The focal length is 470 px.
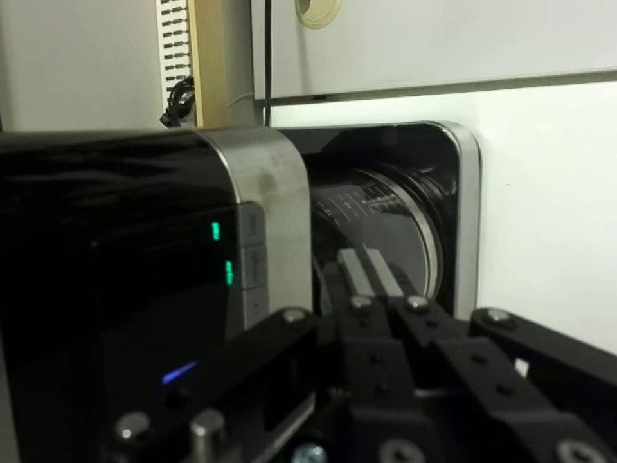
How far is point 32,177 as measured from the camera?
0.12m

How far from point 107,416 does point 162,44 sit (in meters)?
0.54

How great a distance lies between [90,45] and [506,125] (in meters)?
0.44

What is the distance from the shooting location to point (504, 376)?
9.7 centimetres

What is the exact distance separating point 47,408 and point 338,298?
87 millimetres

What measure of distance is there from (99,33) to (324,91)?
28.2cm

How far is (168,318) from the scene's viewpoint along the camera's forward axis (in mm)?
148

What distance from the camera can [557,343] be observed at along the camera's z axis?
0.12m

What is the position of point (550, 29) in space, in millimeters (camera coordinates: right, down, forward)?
(230, -193, 470)

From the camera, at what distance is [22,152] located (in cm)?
12.3

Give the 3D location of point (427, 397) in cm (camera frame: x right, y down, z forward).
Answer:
(2.4, 3.4, 9.9)

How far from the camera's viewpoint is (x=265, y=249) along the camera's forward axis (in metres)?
0.18

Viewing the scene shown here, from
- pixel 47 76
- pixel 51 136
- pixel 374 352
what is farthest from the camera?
pixel 47 76

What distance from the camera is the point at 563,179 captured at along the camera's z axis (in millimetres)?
355

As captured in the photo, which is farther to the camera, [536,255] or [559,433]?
[536,255]

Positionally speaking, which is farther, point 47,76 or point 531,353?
point 47,76

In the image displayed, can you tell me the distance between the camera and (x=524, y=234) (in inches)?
14.86

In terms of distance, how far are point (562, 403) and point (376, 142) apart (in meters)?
0.28

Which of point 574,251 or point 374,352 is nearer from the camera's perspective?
point 374,352

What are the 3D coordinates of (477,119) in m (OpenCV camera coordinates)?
(0.133, -0.089, 0.385)

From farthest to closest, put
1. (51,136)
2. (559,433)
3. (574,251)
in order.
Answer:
(574,251) → (51,136) → (559,433)

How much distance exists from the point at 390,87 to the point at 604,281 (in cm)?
32.4

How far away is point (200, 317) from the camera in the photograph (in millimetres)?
158
